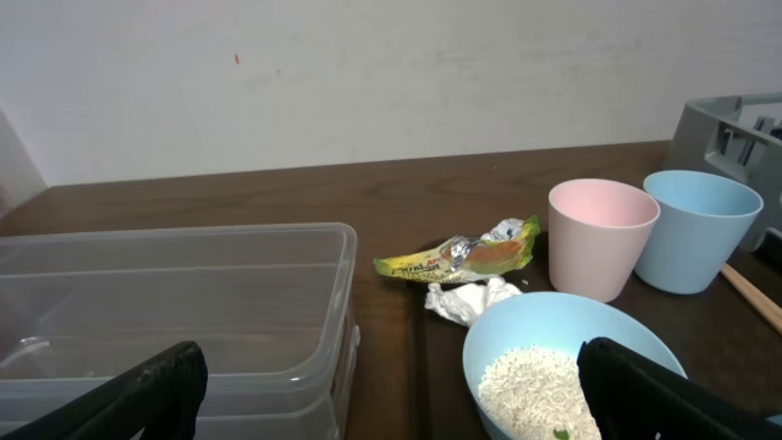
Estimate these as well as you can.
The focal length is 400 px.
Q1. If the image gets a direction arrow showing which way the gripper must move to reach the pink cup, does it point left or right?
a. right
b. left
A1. a.

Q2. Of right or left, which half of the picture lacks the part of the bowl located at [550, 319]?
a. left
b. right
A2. a.

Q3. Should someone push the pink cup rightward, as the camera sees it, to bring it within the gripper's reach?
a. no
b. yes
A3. a.

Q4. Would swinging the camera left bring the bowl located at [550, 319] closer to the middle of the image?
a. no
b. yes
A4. a.

